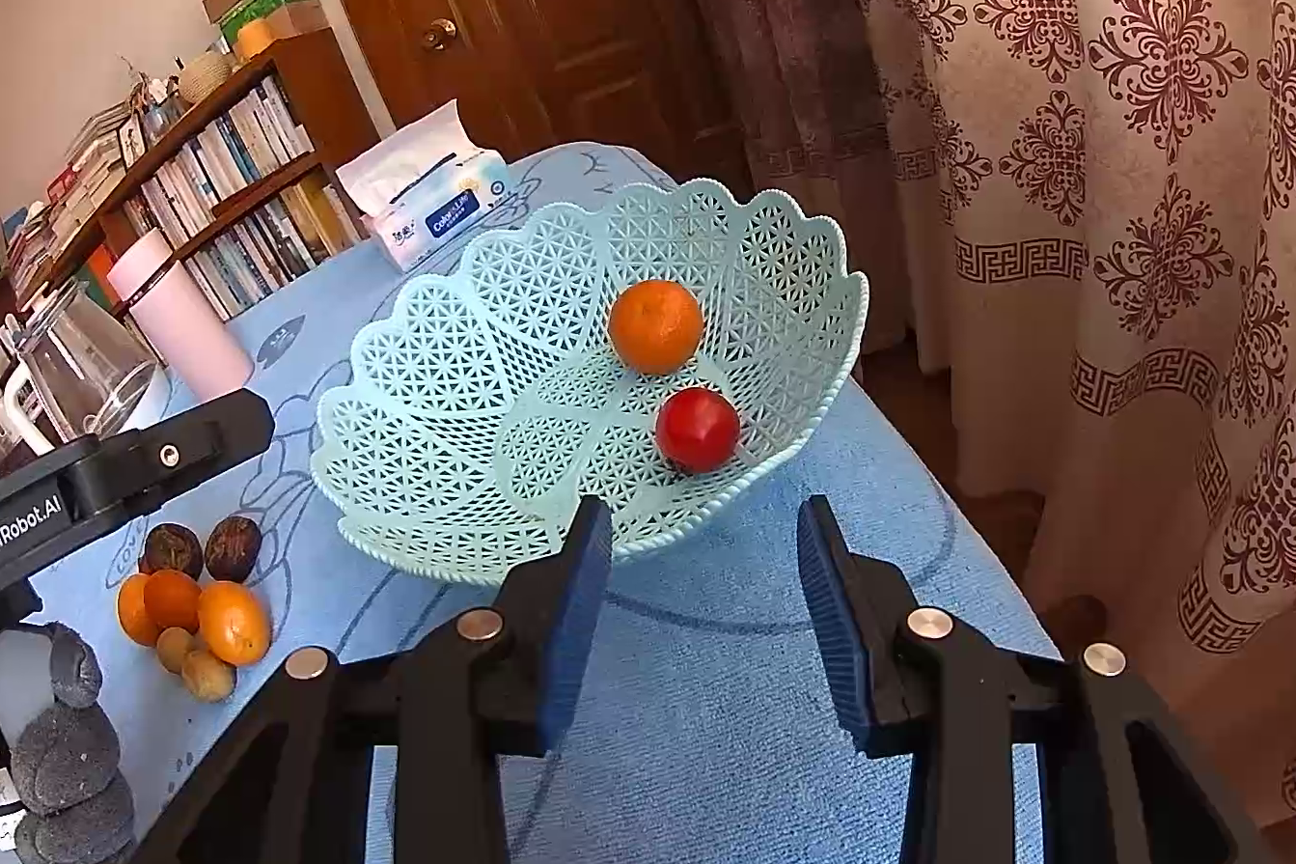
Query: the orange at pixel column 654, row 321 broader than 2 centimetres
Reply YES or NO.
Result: YES.
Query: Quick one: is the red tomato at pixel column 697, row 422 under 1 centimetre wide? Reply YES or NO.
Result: NO.
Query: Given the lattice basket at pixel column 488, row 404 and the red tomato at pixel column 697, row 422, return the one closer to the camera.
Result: The red tomato.
